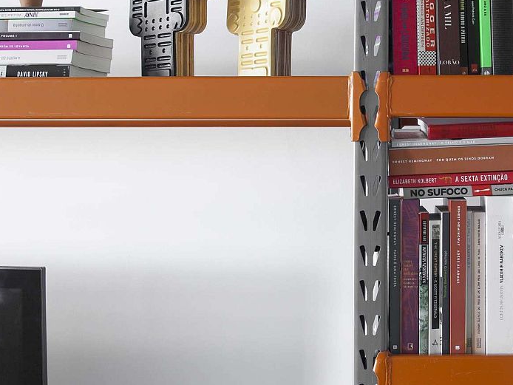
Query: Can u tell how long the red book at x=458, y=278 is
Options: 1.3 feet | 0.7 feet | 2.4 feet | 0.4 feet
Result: 0.7 feet
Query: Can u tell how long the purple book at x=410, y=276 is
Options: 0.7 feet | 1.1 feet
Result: 0.7 feet
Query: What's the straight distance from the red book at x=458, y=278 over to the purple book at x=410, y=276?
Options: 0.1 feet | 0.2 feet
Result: 0.2 feet
